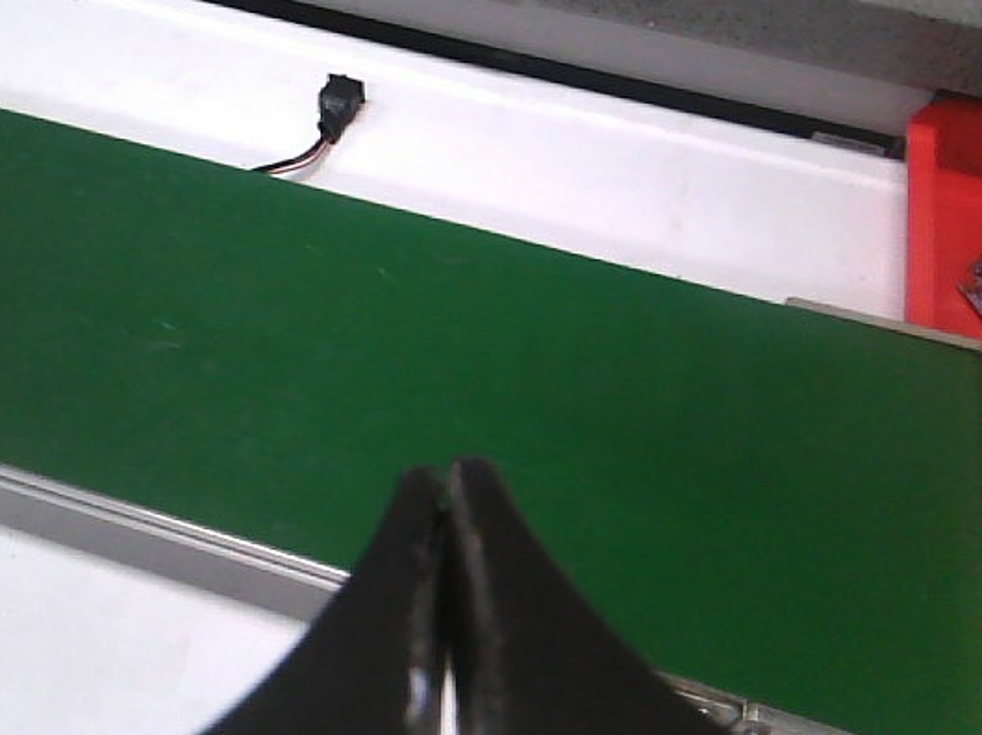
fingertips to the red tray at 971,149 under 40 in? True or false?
True.
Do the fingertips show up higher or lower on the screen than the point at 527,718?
Higher.
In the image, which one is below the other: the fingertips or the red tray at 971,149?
The fingertips.
